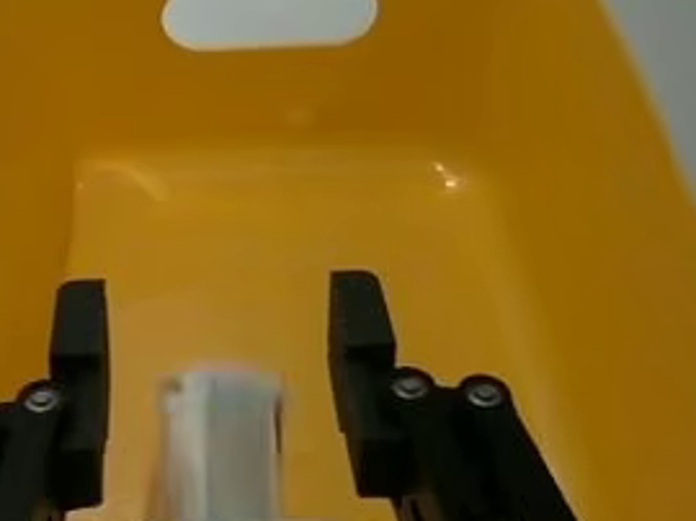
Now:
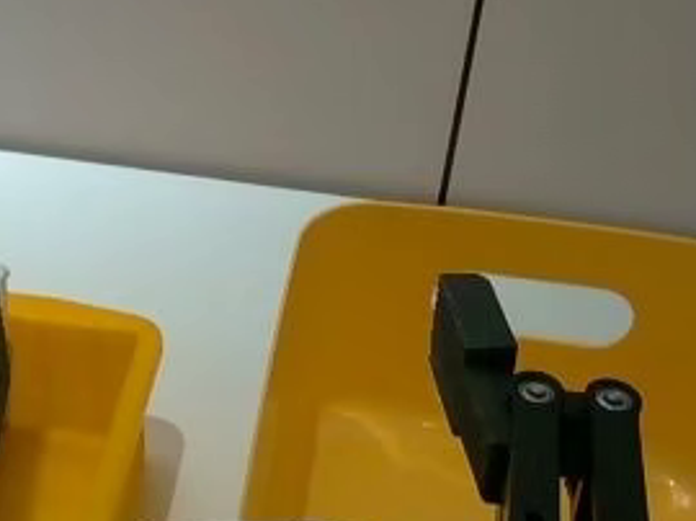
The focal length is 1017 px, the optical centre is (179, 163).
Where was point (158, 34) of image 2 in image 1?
out of view
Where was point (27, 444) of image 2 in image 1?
out of view
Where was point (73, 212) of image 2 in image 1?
out of view
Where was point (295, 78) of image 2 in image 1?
out of view
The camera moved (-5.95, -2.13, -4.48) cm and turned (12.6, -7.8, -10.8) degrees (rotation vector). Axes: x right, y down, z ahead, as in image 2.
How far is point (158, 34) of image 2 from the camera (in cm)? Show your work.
Match in image 1: out of view, so can't triangulate
Estimated depth ≈ 57.1 cm
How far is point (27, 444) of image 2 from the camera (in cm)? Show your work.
Match in image 1: out of view, so can't triangulate
Estimated depth ≈ 45.1 cm
